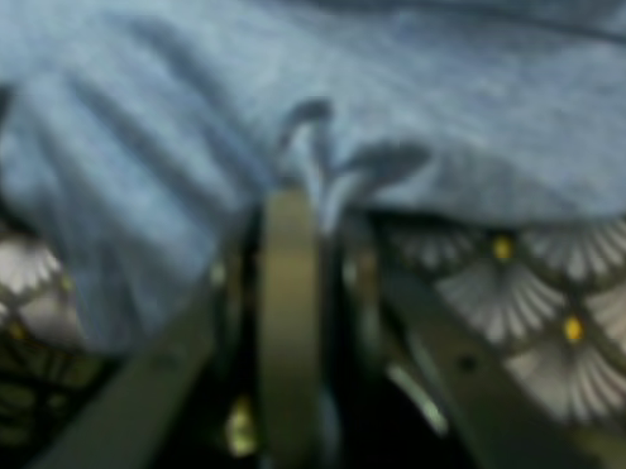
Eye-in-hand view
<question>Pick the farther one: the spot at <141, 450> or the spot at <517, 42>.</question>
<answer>the spot at <517, 42></answer>
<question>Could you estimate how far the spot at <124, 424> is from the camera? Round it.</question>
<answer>0.07 meters</answer>
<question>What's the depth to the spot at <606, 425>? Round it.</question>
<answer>0.16 meters</answer>
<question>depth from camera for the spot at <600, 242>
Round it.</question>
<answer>0.17 meters</answer>
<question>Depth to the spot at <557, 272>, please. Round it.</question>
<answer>0.18 meters</answer>
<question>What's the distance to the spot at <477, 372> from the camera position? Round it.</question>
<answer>0.08 meters</answer>
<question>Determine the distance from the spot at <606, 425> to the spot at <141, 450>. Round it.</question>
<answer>0.13 meters</answer>
